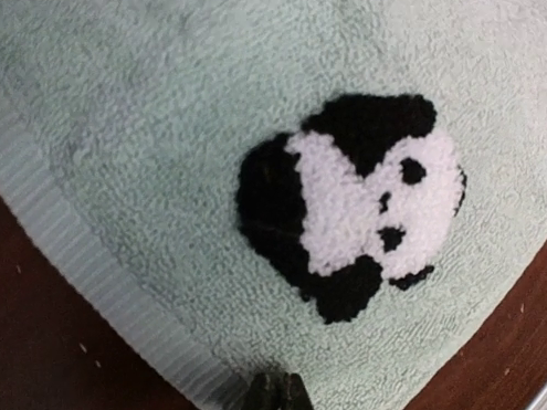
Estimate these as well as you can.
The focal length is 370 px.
- please estimate depth for the spot at pixel (506, 153)
[1] 7.8 in
[2] 1.3 in
[3] 2.4 in
[4] 4.4 in
- [4]
- Estimate depth: the spot at pixel (209, 242).
[1] 5.1 in
[2] 3.3 in
- [2]
- Find the depth of the spot at pixel (342, 349).
[1] 10.2 in
[2] 16.3 in
[3] 4.0 in
[4] 6.4 in
- [3]
- What depth would a depth sensor at the camera report for the spot at pixel (332, 382)?
[1] 4.0 in
[2] 6.2 in
- [1]
- What's the z-distance of the spot at pixel (416, 233) from the camera?
[1] 4.0 in
[2] 5.7 in
[3] 8.0 in
- [1]
